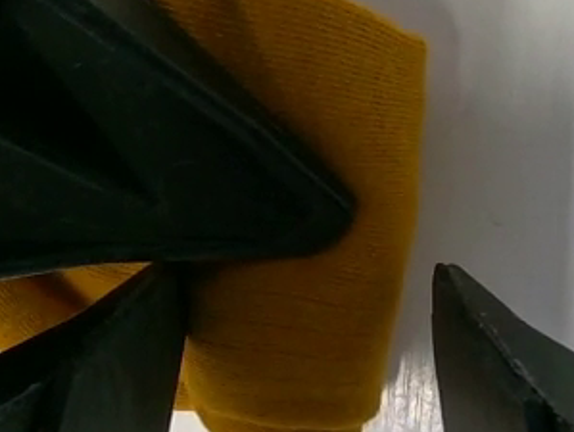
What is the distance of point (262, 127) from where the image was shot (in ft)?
0.390

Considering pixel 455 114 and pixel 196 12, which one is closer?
pixel 196 12

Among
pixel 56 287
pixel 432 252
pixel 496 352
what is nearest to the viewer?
pixel 496 352

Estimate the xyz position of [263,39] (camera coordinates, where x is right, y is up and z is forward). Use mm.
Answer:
(-4, 29, 121)

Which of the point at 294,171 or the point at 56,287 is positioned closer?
the point at 294,171

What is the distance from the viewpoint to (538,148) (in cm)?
15.4

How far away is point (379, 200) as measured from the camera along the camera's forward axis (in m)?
0.139

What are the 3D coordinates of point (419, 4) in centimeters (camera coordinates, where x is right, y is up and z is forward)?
(2.8, 4.5, 15.7)

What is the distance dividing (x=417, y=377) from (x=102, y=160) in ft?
0.303

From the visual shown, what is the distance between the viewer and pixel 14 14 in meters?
0.100

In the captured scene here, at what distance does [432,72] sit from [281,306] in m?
0.060

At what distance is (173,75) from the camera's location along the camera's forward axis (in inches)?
4.17

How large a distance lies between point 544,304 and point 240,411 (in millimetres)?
68

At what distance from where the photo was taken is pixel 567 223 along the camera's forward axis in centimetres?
15.4

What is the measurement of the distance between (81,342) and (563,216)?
102 millimetres

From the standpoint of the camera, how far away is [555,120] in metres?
0.151

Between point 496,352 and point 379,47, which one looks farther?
point 379,47

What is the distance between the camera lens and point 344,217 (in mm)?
135

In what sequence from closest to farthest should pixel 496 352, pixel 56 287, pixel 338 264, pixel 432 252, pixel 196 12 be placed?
1. pixel 496 352
2. pixel 196 12
3. pixel 338 264
4. pixel 432 252
5. pixel 56 287

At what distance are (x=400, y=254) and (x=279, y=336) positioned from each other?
28 millimetres

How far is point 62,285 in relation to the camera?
188mm

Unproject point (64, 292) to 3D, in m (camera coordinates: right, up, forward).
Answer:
(-0.054, -0.019, 0.189)
